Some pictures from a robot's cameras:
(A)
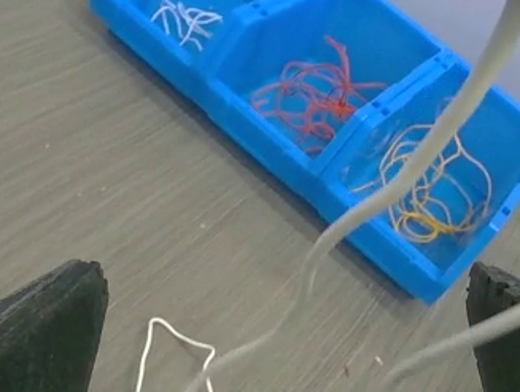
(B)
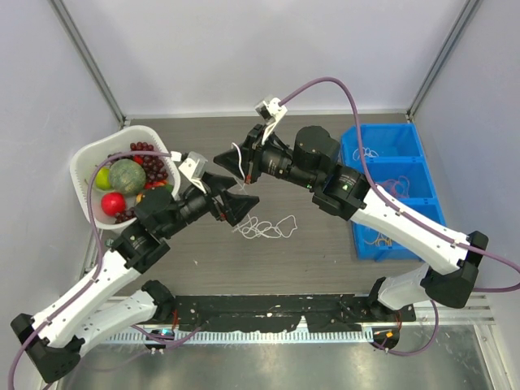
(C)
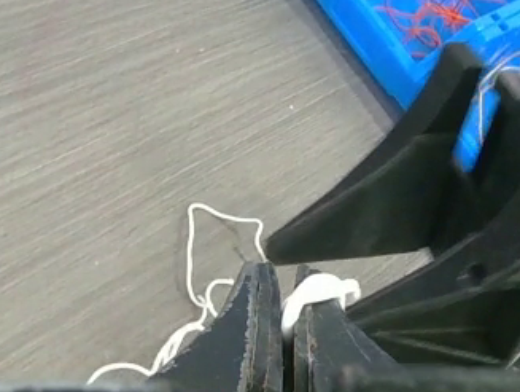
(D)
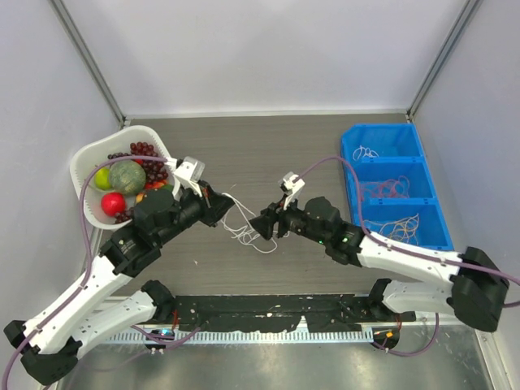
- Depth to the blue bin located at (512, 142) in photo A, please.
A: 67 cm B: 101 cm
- A
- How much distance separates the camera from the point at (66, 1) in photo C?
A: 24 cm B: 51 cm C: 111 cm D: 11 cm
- B
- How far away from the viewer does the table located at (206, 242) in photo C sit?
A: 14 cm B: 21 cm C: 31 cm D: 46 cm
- D
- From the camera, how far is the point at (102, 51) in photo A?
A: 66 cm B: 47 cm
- A
